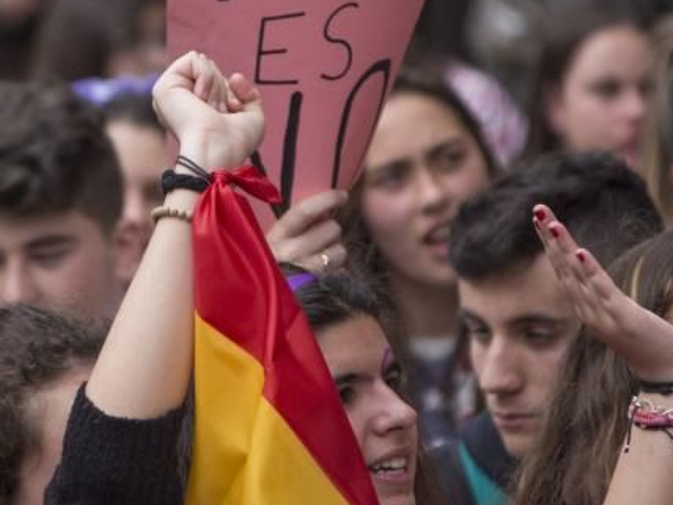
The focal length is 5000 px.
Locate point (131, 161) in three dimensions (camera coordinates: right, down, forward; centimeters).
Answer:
(-45, -20, 1091)

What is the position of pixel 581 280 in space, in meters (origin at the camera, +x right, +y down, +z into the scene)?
(0.29, 0.03, 6.02)

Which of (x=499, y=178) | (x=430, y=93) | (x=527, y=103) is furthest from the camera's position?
(x=527, y=103)

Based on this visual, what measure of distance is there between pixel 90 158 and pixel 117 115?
1145mm

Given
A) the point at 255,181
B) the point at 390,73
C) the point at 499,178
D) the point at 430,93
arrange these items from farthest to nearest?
1. the point at 430,93
2. the point at 499,178
3. the point at 390,73
4. the point at 255,181

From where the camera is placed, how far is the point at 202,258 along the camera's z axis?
5.73m

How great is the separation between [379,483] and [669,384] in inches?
17.5

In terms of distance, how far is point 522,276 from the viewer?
337 inches

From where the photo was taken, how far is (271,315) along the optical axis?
5.81 meters

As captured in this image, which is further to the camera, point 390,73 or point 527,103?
point 527,103

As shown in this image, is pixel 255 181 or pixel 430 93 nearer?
pixel 255 181

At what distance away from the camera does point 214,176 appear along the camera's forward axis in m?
5.74

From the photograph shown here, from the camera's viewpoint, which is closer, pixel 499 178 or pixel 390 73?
pixel 390 73

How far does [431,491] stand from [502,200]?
6.77ft

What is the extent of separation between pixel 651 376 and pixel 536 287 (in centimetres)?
239

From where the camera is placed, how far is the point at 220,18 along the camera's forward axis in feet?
22.6

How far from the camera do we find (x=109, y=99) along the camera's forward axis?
37.3ft

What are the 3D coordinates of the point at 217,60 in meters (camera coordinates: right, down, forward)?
(-0.16, -0.26, 6.84)

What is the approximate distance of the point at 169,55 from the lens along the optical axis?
6.79 meters

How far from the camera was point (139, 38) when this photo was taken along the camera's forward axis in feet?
42.7

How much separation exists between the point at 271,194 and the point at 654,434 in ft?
1.91

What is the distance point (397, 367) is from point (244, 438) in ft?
3.86

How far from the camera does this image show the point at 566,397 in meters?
7.10
